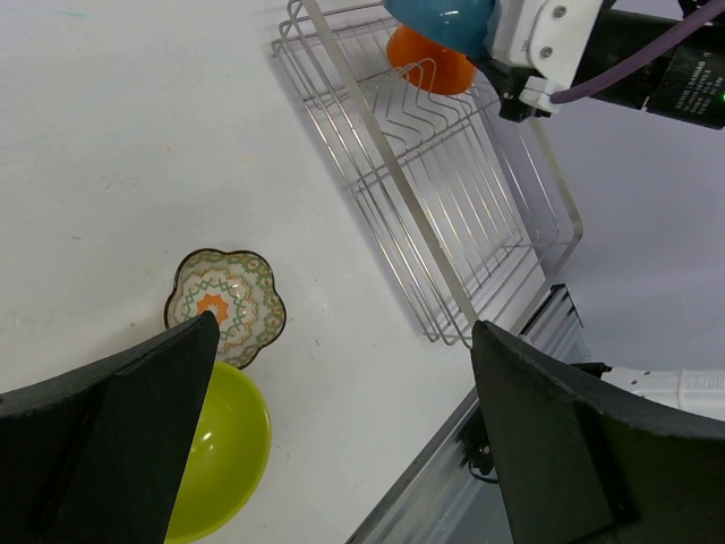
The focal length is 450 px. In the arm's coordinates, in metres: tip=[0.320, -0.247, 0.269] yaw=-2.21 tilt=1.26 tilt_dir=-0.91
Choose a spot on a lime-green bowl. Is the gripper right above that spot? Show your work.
Lime-green bowl: at (232, 436)
Going straight down, the gripper lands at: (143, 367)
Offset right in the picture ≈ 0.058 m
Offset up in the picture ≈ -0.050 m
Picture right, in the arm's axes = (cos(yaw), sin(yaw)) = (cos(-2.21), sin(-2.21)) = (-0.597, -0.803)
Picture up, in the arm's axes = (-sin(yaw), cos(yaw)) = (0.803, -0.597)
Move = offset right * picture right + offset up * picture up = 0.058 * (-0.597, -0.803) + (-0.050) * (0.803, -0.597) = (-0.075, -0.017) m
New position = tip + move = (0.320, -0.247) + (-0.075, -0.017) = (0.245, -0.264) m
Length of the move = sqrt((-0.075)^2 + (-0.017)^2) = 0.077 m
Lined up (within 0.02 m)? 0.077 >= 0.02, so no
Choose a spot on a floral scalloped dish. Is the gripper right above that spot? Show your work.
Floral scalloped dish: at (224, 283)
Going straight down, the gripper lands at: (143, 367)
Offset right in the picture ≈ 0.053 m
Offset up in the picture ≈ 0.073 m
Picture right, in the arm's axes = (cos(yaw), sin(yaw)) = (cos(-2.21), sin(-2.21)) = (-0.597, -0.803)
Picture up, in the arm's axes = (-sin(yaw), cos(yaw)) = (0.803, -0.597)
Move = offset right * picture right + offset up * picture up = 0.053 * (-0.597, -0.803) + 0.073 * (0.803, -0.597) = (0.027, -0.086) m
New position = tip + move = (0.320, -0.247) + (0.027, -0.086) = (0.347, -0.333) m
Length of the move = sqrt(0.027^2 + (-0.086)^2) = 0.090 m
Lined up (within 0.02 m)? 0.090 >= 0.02, so no
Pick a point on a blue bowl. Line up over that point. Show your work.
Blue bowl: at (461, 25)
Going straight down, the gripper lands at: (143, 367)
Offset right in the picture ≈ 0.154 m
Offset up in the picture ≈ 0.270 m
Picture right, in the arm's axes = (cos(yaw), sin(yaw)) = (cos(-2.21), sin(-2.21)) = (-0.597, -0.803)
Picture up, in the arm's axes = (-sin(yaw), cos(yaw)) = (0.803, -0.597)
Move = offset right * picture right + offset up * picture up = 0.154 * (-0.597, -0.803) + 0.270 * (0.803, -0.597) = (0.125, -0.285) m
New position = tip + move = (0.320, -0.247) + (0.125, -0.285) = (0.445, -0.532) m
Length of the move = sqrt(0.125^2 + (-0.285)^2) = 0.311 m
Lined up before moving (within 0.02 m)? 0.311 >= 0.02, so no
